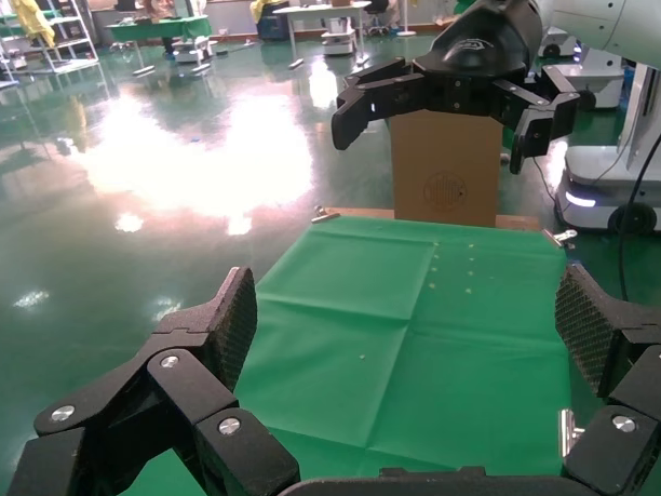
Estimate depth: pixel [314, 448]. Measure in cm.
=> Roughly 61.1 centimetres.
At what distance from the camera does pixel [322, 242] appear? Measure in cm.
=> Roughly 101.5 centimetres.
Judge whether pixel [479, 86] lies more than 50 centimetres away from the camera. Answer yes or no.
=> No.
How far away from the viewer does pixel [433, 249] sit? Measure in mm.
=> Roughly 965 millimetres.
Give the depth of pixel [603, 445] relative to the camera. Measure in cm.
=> Roughly 7.5 centimetres.
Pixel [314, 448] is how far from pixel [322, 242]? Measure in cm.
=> Roughly 48.8 centimetres.
